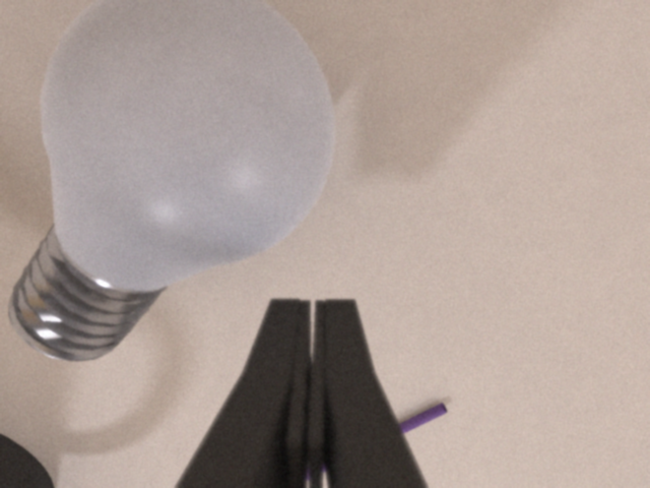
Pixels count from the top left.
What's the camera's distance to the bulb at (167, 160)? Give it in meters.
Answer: Measured from the camera, the bulb at (167, 160) is 0.057 m away.
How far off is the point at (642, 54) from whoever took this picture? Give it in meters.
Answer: The z-distance from the camera to the point at (642, 54) is 0.094 m.
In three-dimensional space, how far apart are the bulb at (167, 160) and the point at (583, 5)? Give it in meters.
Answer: distance from the bulb at (167, 160) to the point at (583, 5) is roughly 0.089 m
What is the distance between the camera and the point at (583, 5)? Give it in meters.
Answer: From where the picture was taken, the point at (583, 5) is about 0.090 m away.
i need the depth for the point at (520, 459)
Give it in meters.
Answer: The distance between the lens and the point at (520, 459) is 0.158 m.
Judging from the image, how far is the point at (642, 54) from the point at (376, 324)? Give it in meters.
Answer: As the crow flies, the point at (642, 54) to the point at (376, 324) is 0.091 m.
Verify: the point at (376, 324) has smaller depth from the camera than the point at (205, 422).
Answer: Yes.
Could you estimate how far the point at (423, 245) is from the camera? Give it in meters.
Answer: The scene depth at the point at (423, 245) is 0.117 m.
